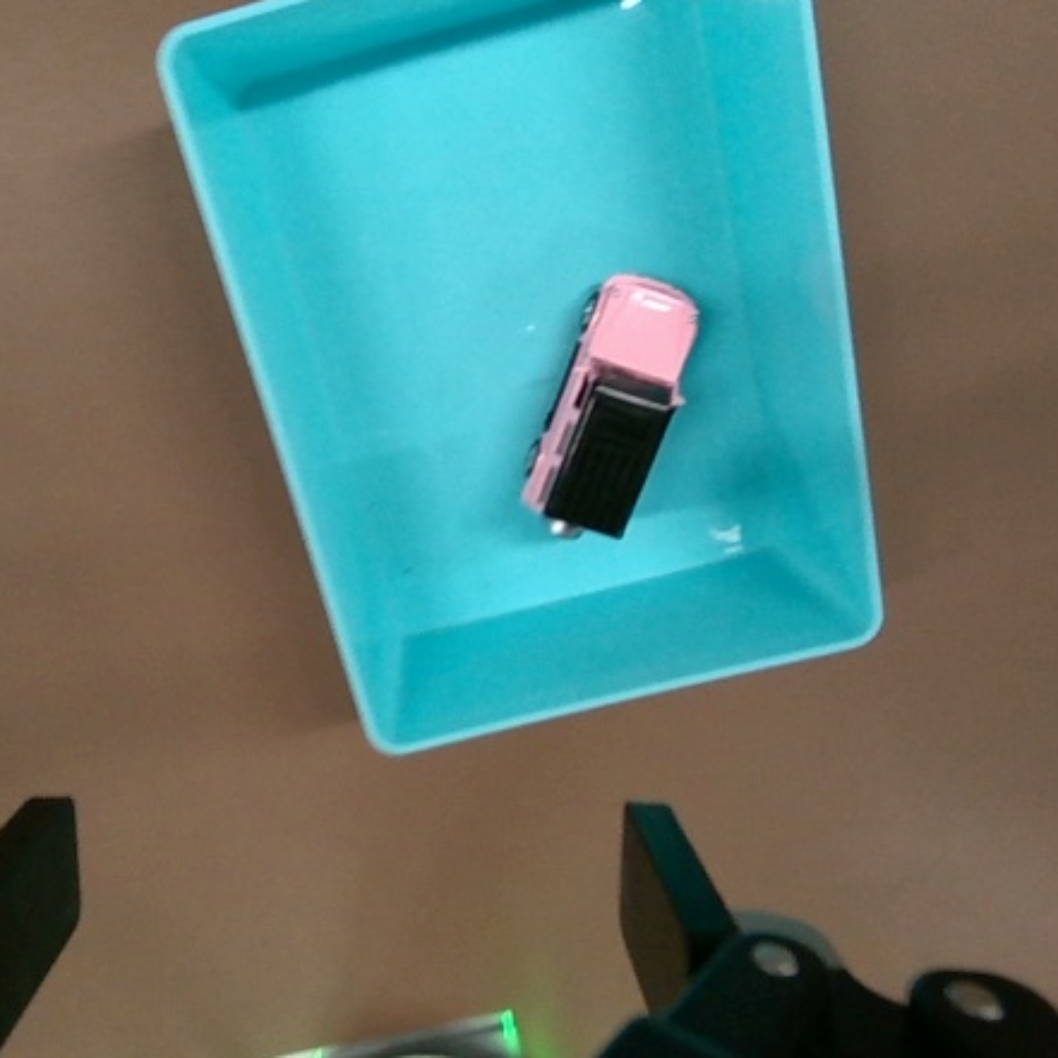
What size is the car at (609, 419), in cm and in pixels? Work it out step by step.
Real size ≈ 12.8 cm
Opposite edges: (566, 536), (661, 282)
Apparent size = √((661 - 566)² + (536 - 282)²) = 271 px
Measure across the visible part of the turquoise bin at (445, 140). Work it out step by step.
Real size ≈ 23.2 cm
Opposite edges: (261, 386), (838, 250)
Apparent size = √((838 - 261)² + (386 - 250)²) = 593 px
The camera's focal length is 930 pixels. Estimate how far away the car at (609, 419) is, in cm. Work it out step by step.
Depth = focal length × real size / apparent size = 930 × 12.8 / 271 = 43.9 cm
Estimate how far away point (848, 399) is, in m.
0.378
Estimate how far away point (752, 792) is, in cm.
53.6
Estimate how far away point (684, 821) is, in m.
0.541
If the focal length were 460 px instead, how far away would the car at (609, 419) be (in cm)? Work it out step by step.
Depth = focal length × real size / apparent size = 460 × 12.8 / 271 = 21.7 cm
